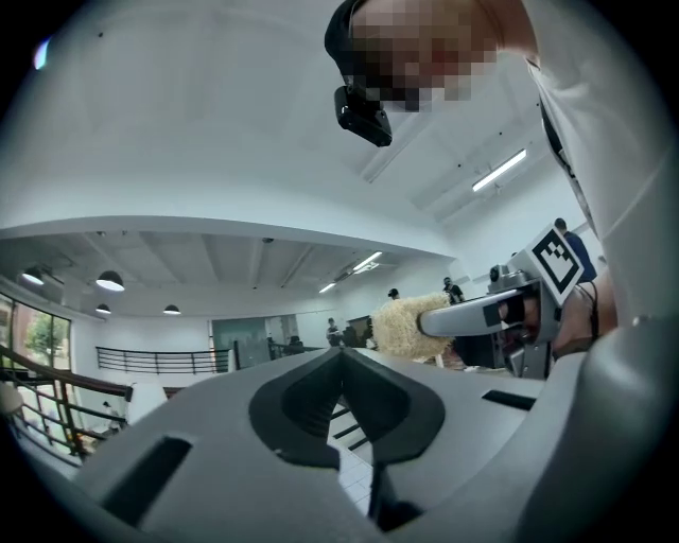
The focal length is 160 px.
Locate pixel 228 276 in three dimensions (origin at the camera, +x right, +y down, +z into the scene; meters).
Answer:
(-3.943, 0.207, 4.984)

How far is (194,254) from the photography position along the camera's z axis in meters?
3.431

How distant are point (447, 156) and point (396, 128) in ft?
4.261

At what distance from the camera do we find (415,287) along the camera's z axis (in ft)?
16.060

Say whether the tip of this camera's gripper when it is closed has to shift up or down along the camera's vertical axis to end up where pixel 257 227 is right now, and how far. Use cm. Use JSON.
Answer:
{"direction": "up", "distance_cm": 41.5}

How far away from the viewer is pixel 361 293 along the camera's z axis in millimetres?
6618

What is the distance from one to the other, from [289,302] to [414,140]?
6.521m

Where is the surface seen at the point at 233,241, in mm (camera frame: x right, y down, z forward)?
(-2674, -733, 3561)

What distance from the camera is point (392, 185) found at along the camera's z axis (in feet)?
9.263

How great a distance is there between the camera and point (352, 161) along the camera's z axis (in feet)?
7.729

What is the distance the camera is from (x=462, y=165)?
2468 millimetres

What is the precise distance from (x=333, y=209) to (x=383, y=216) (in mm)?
920

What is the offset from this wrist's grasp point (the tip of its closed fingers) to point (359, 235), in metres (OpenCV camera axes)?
(0.205, -0.453, 1.712)

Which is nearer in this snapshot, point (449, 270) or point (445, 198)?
point (445, 198)

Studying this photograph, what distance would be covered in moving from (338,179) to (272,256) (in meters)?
3.200

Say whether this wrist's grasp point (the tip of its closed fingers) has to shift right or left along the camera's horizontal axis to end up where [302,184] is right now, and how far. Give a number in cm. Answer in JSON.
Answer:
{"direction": "left", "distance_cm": 43.7}

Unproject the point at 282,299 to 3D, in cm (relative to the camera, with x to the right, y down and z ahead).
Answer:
(-239.4, 121.1, 636.1)

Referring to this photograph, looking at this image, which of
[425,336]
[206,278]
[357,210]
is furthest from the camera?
[206,278]

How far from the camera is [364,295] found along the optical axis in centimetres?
648.1

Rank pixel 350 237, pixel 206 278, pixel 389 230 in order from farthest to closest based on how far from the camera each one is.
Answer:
pixel 206 278
pixel 389 230
pixel 350 237

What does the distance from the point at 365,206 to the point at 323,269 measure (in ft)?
12.794

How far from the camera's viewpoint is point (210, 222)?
1017mm

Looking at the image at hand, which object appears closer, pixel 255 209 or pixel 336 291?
pixel 255 209

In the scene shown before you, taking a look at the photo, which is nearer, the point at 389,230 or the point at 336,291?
the point at 389,230

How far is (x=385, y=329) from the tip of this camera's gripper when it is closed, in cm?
7.0

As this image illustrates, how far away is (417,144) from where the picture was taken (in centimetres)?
208.4

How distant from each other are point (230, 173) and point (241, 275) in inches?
186.33
